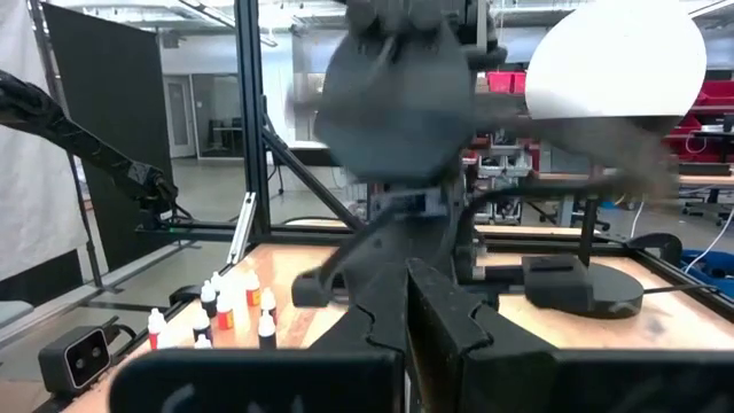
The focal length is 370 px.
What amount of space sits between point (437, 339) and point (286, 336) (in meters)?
0.41

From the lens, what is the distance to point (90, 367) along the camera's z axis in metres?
0.35

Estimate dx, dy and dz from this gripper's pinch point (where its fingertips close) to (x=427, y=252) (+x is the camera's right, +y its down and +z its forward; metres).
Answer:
(0.016, 0.002, 0.063)

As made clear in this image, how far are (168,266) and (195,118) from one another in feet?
9.36

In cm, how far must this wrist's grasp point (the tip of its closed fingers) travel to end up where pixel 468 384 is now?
5.2

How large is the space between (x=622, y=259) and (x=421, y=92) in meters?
0.69

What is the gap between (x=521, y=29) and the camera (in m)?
4.33

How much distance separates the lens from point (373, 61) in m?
0.15

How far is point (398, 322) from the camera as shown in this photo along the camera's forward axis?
6.8 cm

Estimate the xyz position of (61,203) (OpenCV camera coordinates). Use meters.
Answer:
(-1.730, -0.025, 2.067)

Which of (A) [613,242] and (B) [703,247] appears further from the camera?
(B) [703,247]

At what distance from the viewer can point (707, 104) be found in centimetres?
352.1

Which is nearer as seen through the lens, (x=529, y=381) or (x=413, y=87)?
(x=529, y=381)

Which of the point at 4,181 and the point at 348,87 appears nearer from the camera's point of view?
the point at 348,87

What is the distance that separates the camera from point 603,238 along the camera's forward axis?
0.73 metres

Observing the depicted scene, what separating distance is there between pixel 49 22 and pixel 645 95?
2.77 metres

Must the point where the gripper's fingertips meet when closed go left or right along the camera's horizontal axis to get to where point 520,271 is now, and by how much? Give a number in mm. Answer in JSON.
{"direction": "right", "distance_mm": 72}

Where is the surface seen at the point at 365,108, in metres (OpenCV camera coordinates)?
(-0.001, -0.040, 0.150)

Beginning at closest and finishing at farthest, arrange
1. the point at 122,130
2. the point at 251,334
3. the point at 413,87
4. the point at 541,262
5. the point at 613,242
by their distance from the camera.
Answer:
the point at 413,87, the point at 541,262, the point at 251,334, the point at 613,242, the point at 122,130

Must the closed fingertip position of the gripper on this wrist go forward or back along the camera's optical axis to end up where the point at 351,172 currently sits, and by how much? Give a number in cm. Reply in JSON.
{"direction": "forward", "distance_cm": 5.5}

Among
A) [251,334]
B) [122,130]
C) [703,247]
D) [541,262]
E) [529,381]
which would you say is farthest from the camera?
[703,247]

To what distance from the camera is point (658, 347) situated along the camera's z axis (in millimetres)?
436

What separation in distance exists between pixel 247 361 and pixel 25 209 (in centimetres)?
255.6

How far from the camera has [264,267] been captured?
64.0cm

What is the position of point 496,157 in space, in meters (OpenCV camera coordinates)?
(0.738, -0.292, 2.154)

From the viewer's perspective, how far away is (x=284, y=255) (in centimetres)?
69.9

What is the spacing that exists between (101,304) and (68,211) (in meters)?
0.57
